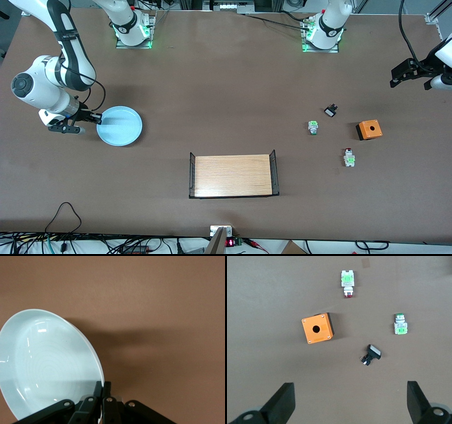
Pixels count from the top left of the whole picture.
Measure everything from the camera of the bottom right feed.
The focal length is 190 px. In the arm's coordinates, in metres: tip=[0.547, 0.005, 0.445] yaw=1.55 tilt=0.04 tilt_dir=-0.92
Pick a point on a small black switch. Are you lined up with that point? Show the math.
Small black switch: pixel (371, 354)
Going straight down, the gripper lands at: (365, 317)
Gap right in the picture ≈ 0.017 m
Gap up in the picture ≈ -0.112 m
Picture right, in the arm's axes = (cos(yaw), sin(yaw)) = (cos(1.55), sin(1.55)) = (0.021, 1.000)
Picture up, in the arm's axes = (-sin(yaw), cos(yaw)) = (-1.000, 0.021)
Move = gap right × picture right + gap up × picture up = 0.017 × (0.021, 1.000) + (-0.112) × (-1.000, 0.021) = (0.112, 0.015) m
New position = tip + move = (0.547, 0.005) + (0.112, 0.015) = (0.659, 0.020) m
Length of the move = √(0.112² + 0.015²) = 0.113 m
Lined up (within 0.02 m)? 0.113 ≥ 0.02, so no
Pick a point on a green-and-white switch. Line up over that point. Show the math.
Green-and-white switch: pixel (401, 325)
Going straight down, the gripper lands at: (365, 317)
Gap right in the picture ≈ 0.109 m
Gap up in the picture ≈ -0.021 m
Picture right, in the arm's axes = (cos(yaw), sin(yaw)) = (cos(1.55), sin(1.55)) = (0.021, 1.000)
Picture up, in the arm's axes = (-sin(yaw), cos(yaw)) = (-1.000, 0.021)
Move = gap right × picture right + gap up × picture up = 0.109 × (0.021, 1.000) + (-0.021) × (-1.000, 0.021) = (0.023, 0.109) m
New position = tip + move = (0.547, 0.005) + (0.023, 0.109) = (0.570, 0.114) m
Length of the move = √(0.023² + 0.109²) = 0.111 m
Already lined up (within 0.02 m)? 0.111 ≥ 0.02, so no
